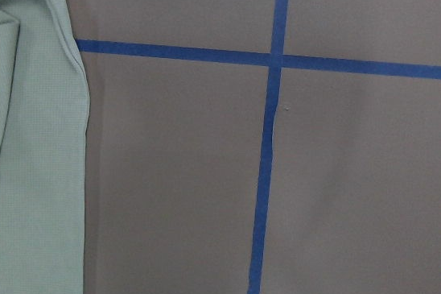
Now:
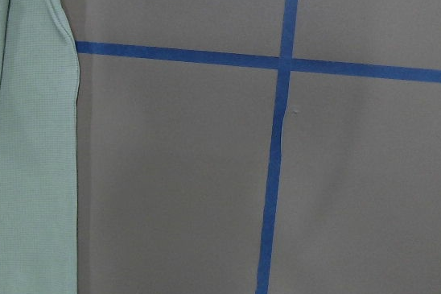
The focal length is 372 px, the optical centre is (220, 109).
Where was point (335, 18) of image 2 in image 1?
[326, 14]
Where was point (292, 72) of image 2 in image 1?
[283, 69]
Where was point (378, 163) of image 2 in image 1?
[371, 160]
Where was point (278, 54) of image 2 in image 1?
[268, 50]
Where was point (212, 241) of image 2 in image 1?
[203, 240]
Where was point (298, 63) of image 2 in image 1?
[290, 59]
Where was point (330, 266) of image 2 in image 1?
[323, 265]
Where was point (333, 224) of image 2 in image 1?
[326, 223]
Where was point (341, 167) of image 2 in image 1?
[334, 164]
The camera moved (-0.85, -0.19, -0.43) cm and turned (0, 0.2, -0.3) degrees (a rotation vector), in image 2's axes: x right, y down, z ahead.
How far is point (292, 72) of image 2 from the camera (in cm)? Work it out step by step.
Match in image 1: (283, 69)
Lens distortion: small
Without the rotation = (283, 69) rotated by (0, -0.2, 0.3) degrees = (282, 69)
Disparity in x = 282 - 292 = -10 px
Pixels from centre = 282 - 220 = 62 px
Depth = (focal length × move right - pixels from centre × move ahead) / disparity = (372 × (-0.85) - 62 × (-0.43)) / (-10) = (-316.2 - (-26.66)) / (-10) = -289.54 / (-10) = 29.0 cm
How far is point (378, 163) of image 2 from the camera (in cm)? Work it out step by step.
Match in image 1: (371, 160)
Lens distortion: small
Without the rotation = (371, 160) rotated by (0, -0.2, 0.3) degrees = (369, 161)
Disparity in x = 369 - 378 = -9 px, too small to triangulate
Depth ≈ 29.3 cm
